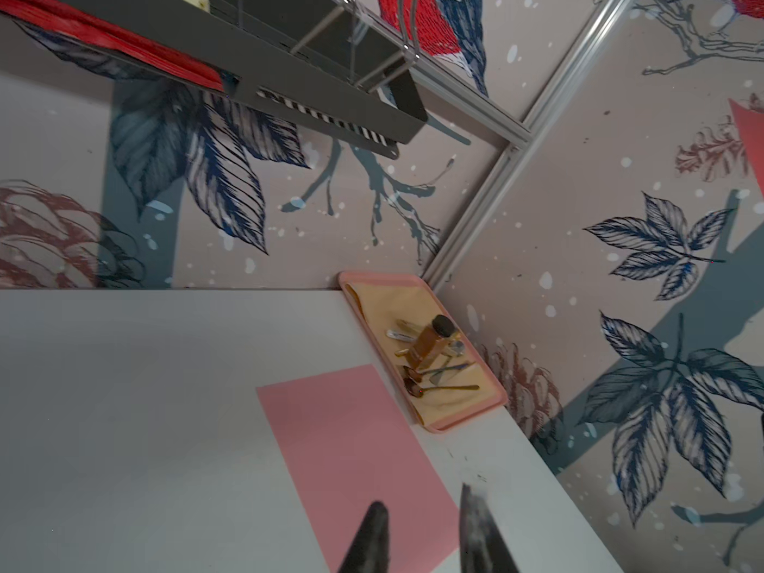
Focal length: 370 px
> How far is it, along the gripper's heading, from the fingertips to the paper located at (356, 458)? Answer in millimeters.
approx. 302 millimeters
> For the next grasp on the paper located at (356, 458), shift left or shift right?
left
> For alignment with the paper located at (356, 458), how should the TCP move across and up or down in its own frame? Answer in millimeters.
left 94 millimeters / down 319 millimeters
